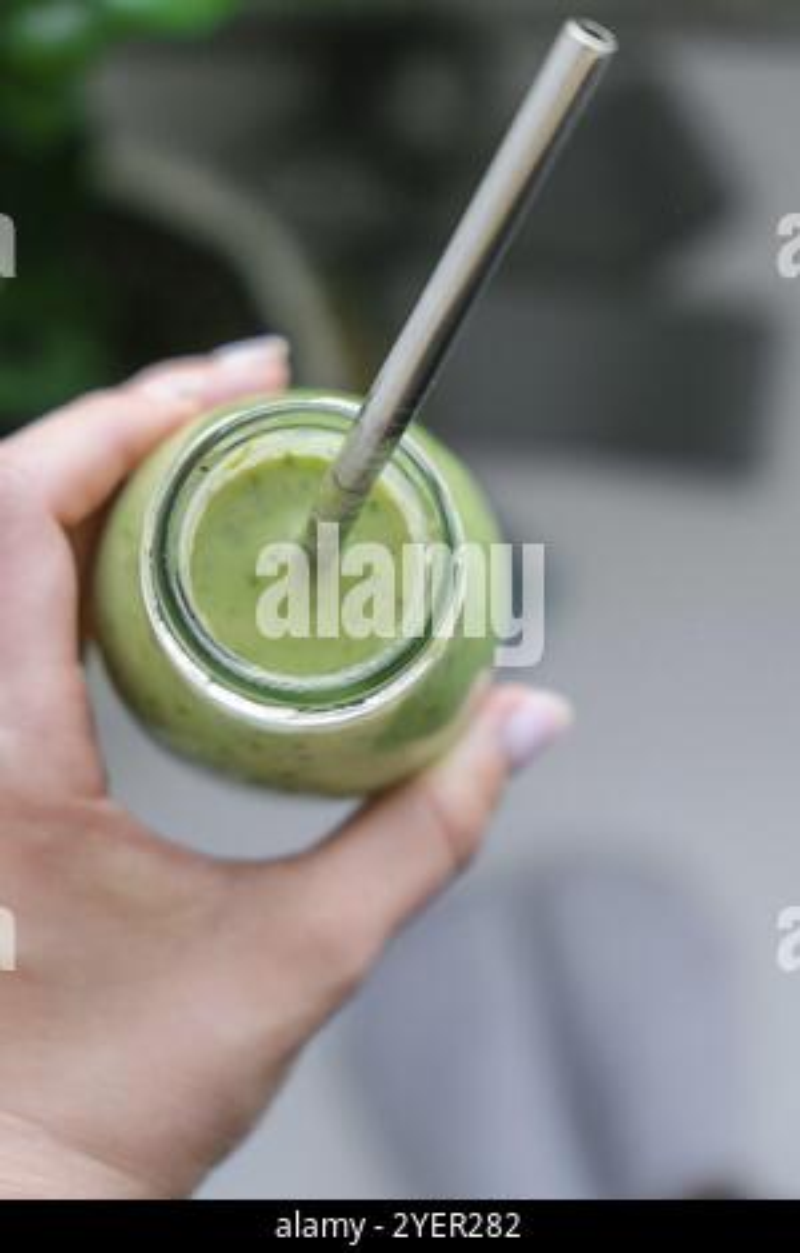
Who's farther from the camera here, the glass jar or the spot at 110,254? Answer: the spot at 110,254
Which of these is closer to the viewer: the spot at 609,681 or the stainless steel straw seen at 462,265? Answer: the stainless steel straw seen at 462,265
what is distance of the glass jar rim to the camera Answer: 49.6 centimeters
